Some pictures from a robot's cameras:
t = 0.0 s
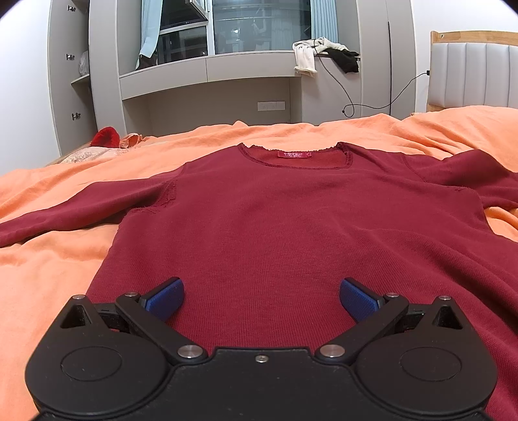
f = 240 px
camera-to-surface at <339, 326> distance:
12cm.
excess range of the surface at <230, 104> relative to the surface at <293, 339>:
188cm.
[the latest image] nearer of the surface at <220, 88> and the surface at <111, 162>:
The surface at <111, 162>.
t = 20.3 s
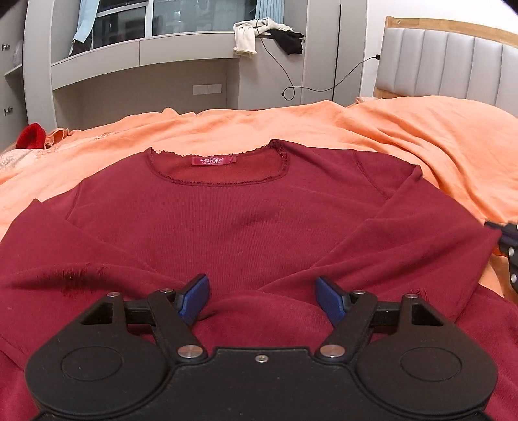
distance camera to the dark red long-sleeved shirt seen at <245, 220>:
20cm.
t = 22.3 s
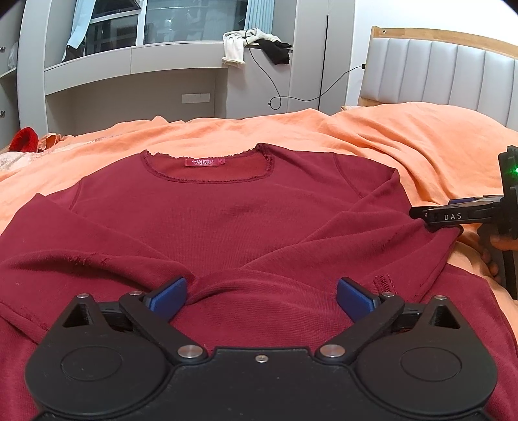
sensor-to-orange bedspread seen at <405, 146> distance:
40cm.
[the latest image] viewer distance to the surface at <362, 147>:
41cm.
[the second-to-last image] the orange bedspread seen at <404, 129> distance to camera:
42cm.
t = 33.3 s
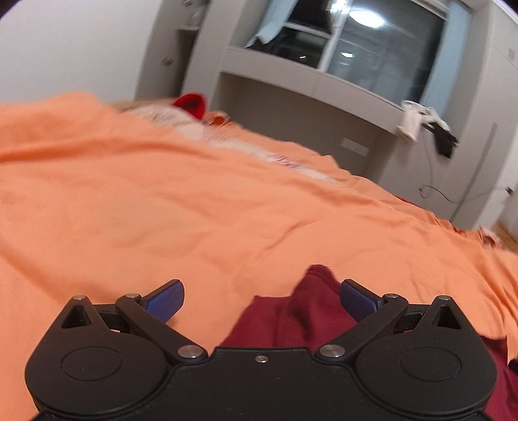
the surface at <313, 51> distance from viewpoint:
185cm.
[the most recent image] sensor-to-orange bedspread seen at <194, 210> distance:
30cm.
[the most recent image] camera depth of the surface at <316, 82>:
139cm.
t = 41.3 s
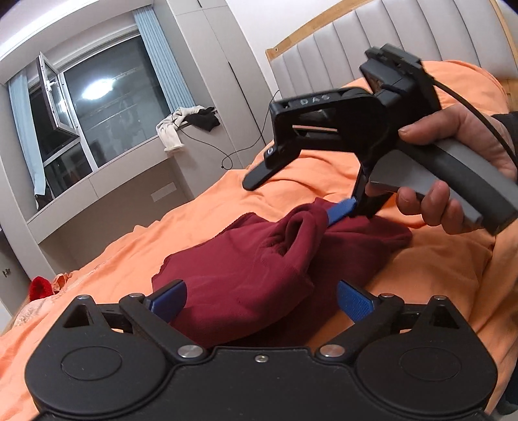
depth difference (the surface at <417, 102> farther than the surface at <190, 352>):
9cm.
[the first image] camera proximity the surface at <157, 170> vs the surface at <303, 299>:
The surface at <303, 299>.
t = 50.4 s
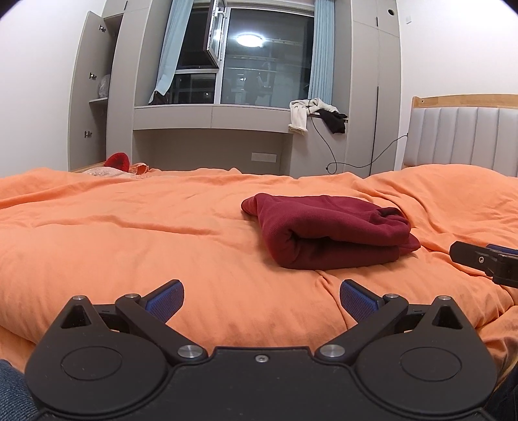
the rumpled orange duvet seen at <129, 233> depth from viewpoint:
31cm.
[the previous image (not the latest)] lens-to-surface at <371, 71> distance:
17cm.
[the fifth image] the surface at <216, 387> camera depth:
5cm.
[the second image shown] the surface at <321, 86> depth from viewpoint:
157cm.
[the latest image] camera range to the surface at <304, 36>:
228cm.
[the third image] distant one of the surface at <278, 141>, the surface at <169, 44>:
The surface at <169, 44>.
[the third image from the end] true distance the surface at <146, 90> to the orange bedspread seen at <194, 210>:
181cm.
